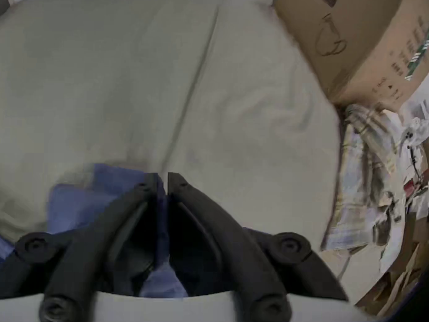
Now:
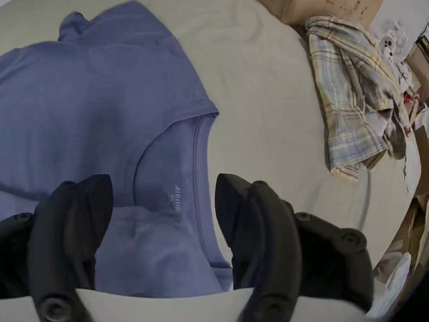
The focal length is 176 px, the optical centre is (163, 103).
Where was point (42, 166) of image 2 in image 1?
hidden
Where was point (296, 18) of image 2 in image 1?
[341, 99]
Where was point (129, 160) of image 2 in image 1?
hidden
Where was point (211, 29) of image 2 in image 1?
[270, 107]
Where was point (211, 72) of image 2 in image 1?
[262, 160]
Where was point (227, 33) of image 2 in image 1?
[282, 115]
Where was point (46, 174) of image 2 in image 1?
hidden
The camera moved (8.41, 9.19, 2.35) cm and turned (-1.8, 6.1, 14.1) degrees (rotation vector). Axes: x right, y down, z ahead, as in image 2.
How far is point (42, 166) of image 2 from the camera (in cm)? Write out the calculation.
Same point in image 1: hidden, so can't triangulate
Depth ≈ 17.3 cm
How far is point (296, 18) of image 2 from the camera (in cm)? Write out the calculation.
Same point in image 1: (341, 99)
Lens distortion: too large to triangulate
Depth ≈ 33.8 cm
